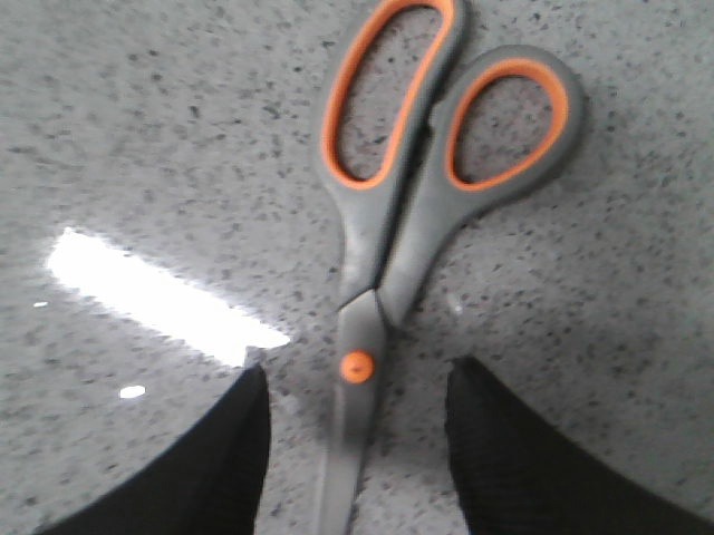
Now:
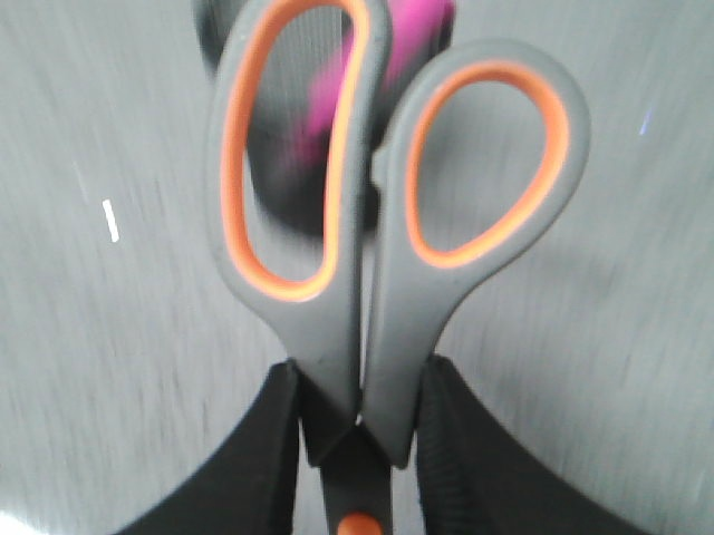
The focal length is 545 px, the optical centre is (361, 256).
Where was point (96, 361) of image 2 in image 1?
[56, 49]
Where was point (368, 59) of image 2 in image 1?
moved
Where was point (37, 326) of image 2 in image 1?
out of view
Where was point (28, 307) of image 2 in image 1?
out of view
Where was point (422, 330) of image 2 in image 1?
moved
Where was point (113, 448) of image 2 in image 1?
[91, 157]
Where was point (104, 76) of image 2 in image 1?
out of view
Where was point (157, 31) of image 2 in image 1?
out of view
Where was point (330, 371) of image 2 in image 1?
moved
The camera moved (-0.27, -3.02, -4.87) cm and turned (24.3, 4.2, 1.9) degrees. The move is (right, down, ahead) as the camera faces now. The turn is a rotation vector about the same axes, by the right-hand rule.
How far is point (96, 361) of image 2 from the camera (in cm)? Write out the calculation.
Match in image 1: (56, 49)
Lens distortion: small
With the camera's turn undone = (56, 49) rotated by (-24.3, -4.2, -1.9) degrees = (19, 296)
Shift in x = 19 − 96 = -77 px
Pixels from centre = 19 − 361 = -342 px
Depth = (focal length × move right − pixels from centre × move ahead) ÷ shift = (545 × (-0.27) − (-342) × (-4.87)) ÷ (-77) = (-147.15 − 1665.54) ÷ (-77) = -1812.69 ÷ (-77) = 23.5 cm
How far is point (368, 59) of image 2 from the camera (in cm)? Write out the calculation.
Match in image 1: it moved, so can't triangulate
Estimated depth ≈ 10.2 cm
